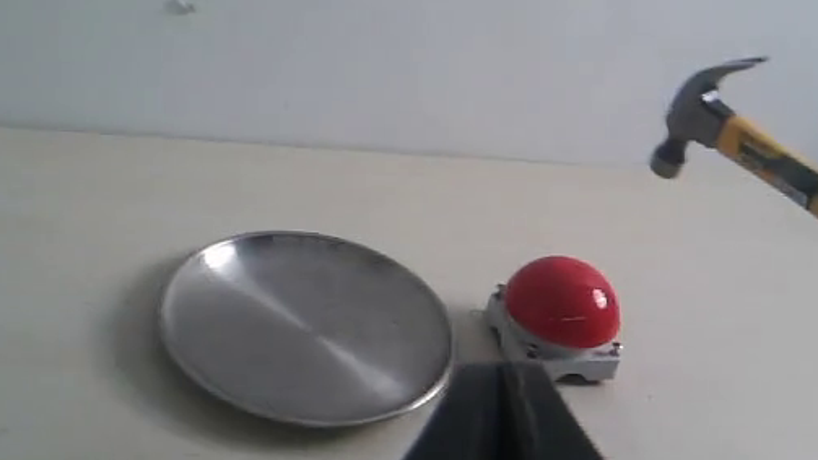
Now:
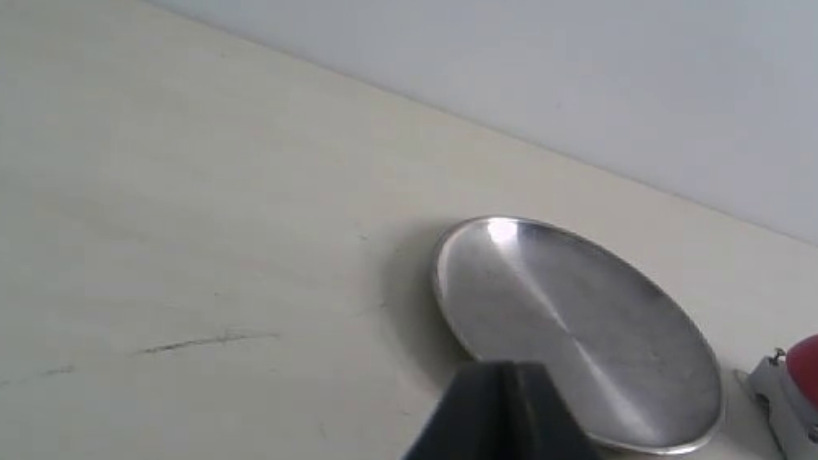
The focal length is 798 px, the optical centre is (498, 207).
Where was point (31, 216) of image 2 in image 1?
out of view
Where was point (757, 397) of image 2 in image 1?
[490, 330]
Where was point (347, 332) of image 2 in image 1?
[79, 405]
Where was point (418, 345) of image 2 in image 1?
[156, 393]
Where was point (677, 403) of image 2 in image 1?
[413, 363]
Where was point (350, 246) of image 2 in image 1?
[72, 315]
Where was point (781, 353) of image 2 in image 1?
[502, 288]
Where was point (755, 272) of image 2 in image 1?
[492, 207]
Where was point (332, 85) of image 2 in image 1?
[30, 142]
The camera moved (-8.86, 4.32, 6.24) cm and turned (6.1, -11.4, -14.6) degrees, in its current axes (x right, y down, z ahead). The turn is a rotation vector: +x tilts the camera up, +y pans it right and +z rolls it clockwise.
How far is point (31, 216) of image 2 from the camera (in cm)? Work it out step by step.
Same point in image 1: out of view, so can't triangulate
Estimated depth ~ 38.4 cm
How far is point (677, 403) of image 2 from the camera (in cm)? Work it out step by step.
Same point in image 1: (413, 363)
Lens distortion: small
Without the rotation = (413, 363) rotated by (-6.1, 11.4, 14.6) degrees = (522, 445)
Parallax in x = 522 - 677 = -155 px
Pixels from centre = 522 - 498 = 24 px
Depth = (focal length * move right - pixels from centre * move ahead) / parallax = (798 * (-8.86) - 24 * 6.24) / (-155) = (-7070.28 - 149.76) / (-155) = -7220.04 / (-155) = 46.6 cm
